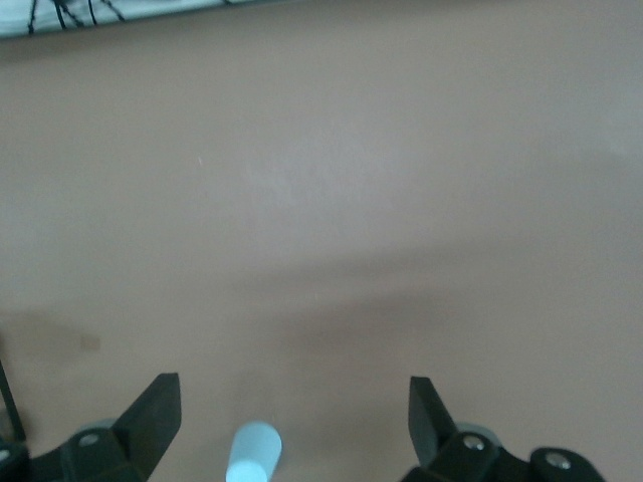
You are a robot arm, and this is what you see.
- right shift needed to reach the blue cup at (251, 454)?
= no
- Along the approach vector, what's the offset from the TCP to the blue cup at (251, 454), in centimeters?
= 34.3
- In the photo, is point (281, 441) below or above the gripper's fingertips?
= below
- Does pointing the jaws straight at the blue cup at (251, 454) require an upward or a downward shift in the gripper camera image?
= down
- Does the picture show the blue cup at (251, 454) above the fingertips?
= no
